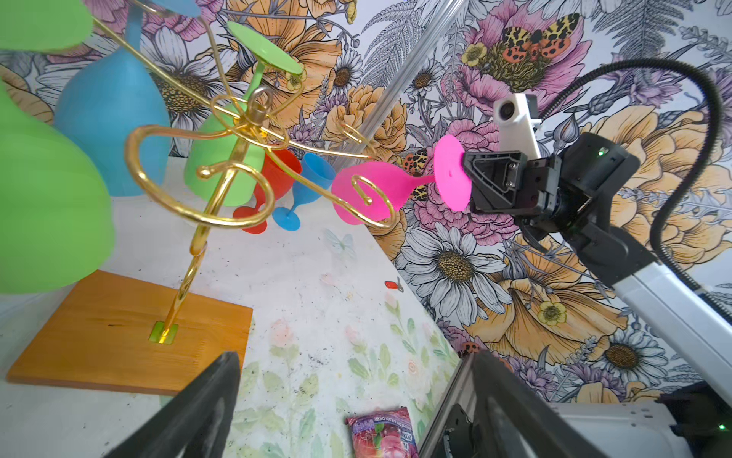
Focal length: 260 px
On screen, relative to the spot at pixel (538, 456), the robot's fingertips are higher.
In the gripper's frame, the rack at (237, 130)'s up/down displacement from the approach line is 6 centimeters up.
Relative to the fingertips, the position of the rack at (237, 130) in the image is higher.
